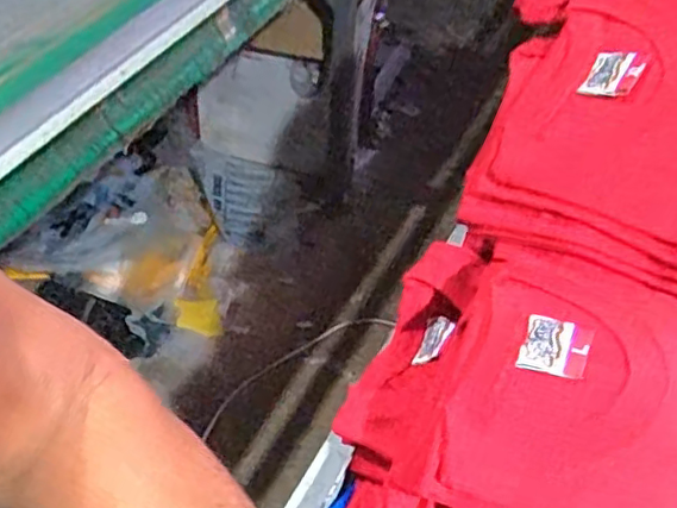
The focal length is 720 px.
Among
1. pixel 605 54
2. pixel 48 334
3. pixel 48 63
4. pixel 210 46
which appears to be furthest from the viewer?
pixel 210 46

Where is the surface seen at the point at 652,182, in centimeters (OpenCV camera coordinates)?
(21.5, -4.5, 53.0)

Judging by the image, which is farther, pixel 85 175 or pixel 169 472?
pixel 85 175

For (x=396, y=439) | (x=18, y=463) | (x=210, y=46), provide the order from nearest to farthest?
(x=18, y=463) → (x=396, y=439) → (x=210, y=46)

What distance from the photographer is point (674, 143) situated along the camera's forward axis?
52.9 cm

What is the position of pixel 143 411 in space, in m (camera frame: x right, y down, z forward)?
(-0.106, 0.085, 0.375)

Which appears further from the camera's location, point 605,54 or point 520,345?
point 605,54

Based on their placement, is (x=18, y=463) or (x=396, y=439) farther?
(x=396, y=439)

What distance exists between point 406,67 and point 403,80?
0.164 feet

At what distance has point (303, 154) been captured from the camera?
2.126 meters

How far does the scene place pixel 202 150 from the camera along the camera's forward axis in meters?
2.157

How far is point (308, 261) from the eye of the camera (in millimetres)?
2086

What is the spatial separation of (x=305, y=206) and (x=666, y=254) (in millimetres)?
1631

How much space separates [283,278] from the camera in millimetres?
1922

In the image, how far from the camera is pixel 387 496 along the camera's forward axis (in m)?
0.465

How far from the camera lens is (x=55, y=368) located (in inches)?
13.26

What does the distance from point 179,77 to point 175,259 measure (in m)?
0.723

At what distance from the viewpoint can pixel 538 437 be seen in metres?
0.413

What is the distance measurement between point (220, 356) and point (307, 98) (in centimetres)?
75.9

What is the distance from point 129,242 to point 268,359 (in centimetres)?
44.6

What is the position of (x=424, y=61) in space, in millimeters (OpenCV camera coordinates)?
(284, -641, 2651)

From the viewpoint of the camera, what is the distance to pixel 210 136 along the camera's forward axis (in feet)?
6.985

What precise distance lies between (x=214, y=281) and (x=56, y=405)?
61.85 inches
